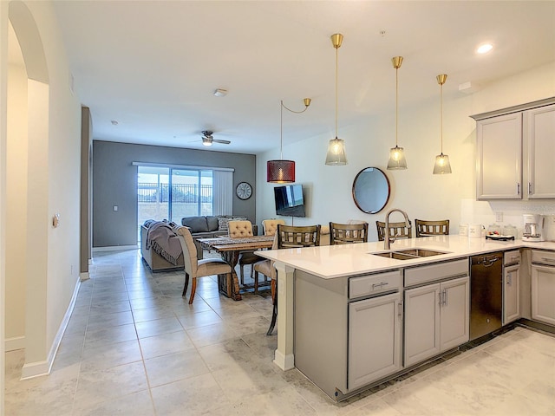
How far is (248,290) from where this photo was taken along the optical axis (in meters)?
4.45

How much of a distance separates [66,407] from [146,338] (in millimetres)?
980

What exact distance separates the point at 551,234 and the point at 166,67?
15.0ft

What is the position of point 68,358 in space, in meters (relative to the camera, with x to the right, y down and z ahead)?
(-1.71, 1.23, 2.49)

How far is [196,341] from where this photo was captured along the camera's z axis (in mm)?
2816

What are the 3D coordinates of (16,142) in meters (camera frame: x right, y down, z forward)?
(-2.26, -0.57, 2.64)

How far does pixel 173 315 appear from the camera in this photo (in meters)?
3.48

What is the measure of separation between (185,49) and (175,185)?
6.10 metres

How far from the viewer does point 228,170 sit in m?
9.21

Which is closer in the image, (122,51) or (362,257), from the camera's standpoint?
(362,257)

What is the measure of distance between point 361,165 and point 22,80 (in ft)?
15.6

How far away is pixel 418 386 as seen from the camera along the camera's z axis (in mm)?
2115

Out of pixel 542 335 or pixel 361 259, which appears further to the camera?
pixel 542 335

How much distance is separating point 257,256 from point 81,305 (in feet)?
7.73

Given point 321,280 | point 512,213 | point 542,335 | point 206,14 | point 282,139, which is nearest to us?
point 321,280

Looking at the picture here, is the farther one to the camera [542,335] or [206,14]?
[542,335]

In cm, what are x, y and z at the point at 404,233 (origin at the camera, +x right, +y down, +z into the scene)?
(168, 34, 403)

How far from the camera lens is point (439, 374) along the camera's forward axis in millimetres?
2270

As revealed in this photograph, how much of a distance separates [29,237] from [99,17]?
1.83 metres

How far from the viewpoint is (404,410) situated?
6.15 feet

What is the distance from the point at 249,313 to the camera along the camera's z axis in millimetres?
3537

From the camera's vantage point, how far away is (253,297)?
4125 mm

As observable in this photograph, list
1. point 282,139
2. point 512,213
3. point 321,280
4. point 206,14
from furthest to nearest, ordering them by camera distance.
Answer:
1. point 282,139
2. point 512,213
3. point 206,14
4. point 321,280
